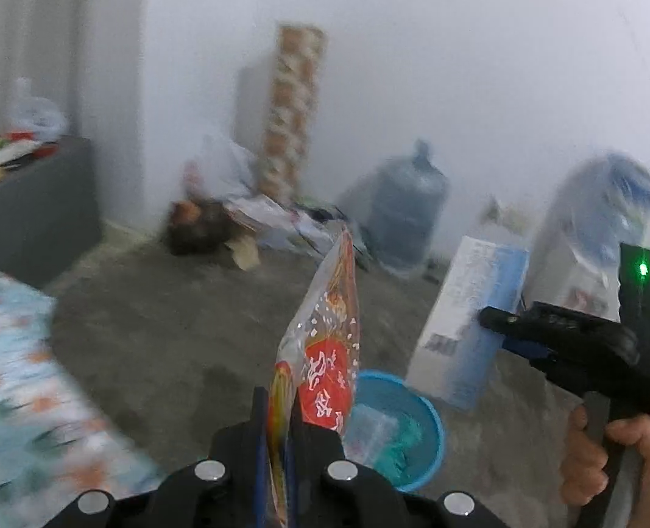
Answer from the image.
How far from the spot at pixel (184, 121) is the spot at pixel (382, 89)?
Options: 0.738 m | 1.759 m | 1.139 m
0.738 m
What is the distance between the spot at pixel (497, 371) and the spot at pixel (26, 282), measured point to point?
Options: 1.510 m | 0.769 m
1.510 m
What distance separates the spot at pixel (184, 121) from the camera?
Options: 0.750 m | 1.242 m
1.242 m
Roughly how much farther back than the spot at pixel (287, 75) is the spot at pixel (418, 279)?
Options: 0.292 m | 0.202 m | 0.614 m | 0.423 m
0.202 m
Checking: how far is the spot at pixel (497, 371) from my camera right now?
Options: 1.094 m | 1.975 m
1.094 m
Say how far the spot at pixel (287, 75) is from the spot at pixel (418, 279).
Options: 1.838 m | 0.877 m
0.877 m
Work out which of the spot at pixel (26, 282) and the spot at pixel (382, 89) is closer to the camera.
Options: the spot at pixel (26, 282) | the spot at pixel (382, 89)
the spot at pixel (26, 282)
